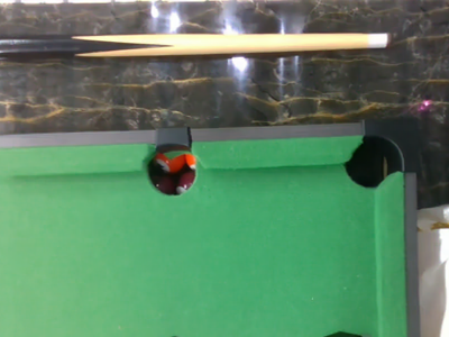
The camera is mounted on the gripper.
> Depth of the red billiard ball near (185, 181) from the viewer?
39.2cm
